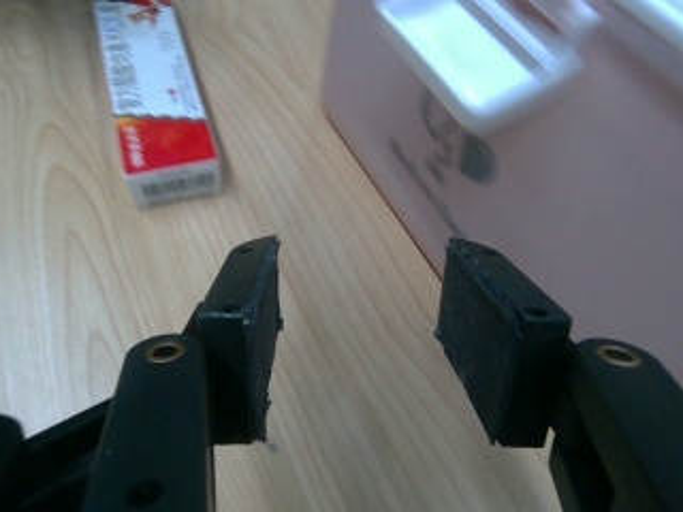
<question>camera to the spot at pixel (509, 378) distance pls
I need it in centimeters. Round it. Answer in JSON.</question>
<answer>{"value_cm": 7}</answer>
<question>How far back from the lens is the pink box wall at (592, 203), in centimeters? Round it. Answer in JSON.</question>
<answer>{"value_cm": 14}</answer>
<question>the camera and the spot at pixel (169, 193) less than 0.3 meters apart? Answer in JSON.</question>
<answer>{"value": true}</answer>
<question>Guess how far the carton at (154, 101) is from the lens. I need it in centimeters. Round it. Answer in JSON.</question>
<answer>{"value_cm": 20}</answer>
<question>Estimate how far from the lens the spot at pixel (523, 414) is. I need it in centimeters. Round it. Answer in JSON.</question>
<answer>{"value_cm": 8}</answer>
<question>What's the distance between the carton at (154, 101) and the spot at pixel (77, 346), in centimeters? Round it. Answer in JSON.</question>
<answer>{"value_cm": 11}</answer>
